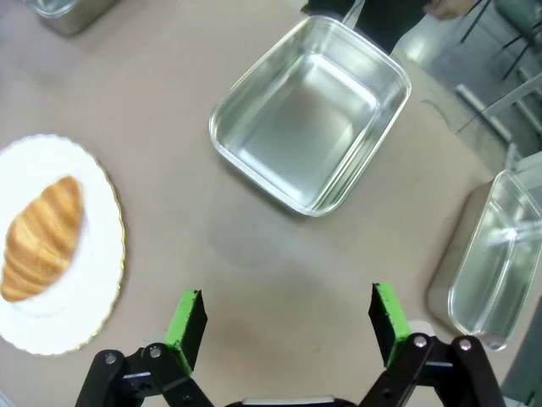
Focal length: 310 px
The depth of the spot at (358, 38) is 26.9 cm.
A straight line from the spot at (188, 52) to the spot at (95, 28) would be 14.3 cm long.
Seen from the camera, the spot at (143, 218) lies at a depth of 27.0 cm.
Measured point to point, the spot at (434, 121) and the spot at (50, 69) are 48.4 cm apart.
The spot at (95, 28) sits 29.4 cm from the camera.
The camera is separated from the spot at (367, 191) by 30.4 cm.
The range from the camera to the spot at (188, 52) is 30.3 cm.
